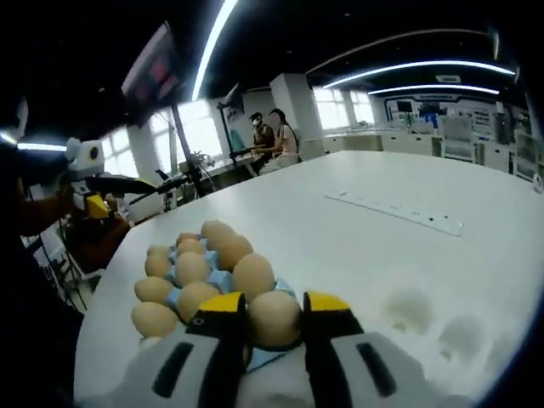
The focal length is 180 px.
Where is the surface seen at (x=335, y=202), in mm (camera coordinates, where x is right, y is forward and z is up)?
(120, 337, 15)

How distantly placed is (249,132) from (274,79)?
156.9cm

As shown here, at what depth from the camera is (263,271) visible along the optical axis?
137 millimetres

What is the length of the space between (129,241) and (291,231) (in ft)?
1.653

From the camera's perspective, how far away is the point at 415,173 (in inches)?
14.74

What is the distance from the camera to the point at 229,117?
176.0 centimetres

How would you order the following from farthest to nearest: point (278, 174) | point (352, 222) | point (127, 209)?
point (127, 209) → point (278, 174) → point (352, 222)

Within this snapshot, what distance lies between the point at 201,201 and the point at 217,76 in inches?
154.34

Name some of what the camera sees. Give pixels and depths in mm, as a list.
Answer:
- egg (274, 317): 86 mm

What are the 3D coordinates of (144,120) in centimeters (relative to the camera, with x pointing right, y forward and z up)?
(-73.9, 72.1, 51.5)

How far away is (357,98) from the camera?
5.110 metres

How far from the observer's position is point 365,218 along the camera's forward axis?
25.6 centimetres

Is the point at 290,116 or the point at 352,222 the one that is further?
the point at 290,116

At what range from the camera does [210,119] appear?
3.874m

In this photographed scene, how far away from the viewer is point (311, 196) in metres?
0.398

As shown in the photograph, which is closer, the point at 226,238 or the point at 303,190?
the point at 226,238

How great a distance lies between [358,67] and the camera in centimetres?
318.9

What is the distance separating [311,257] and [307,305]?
0.408 ft
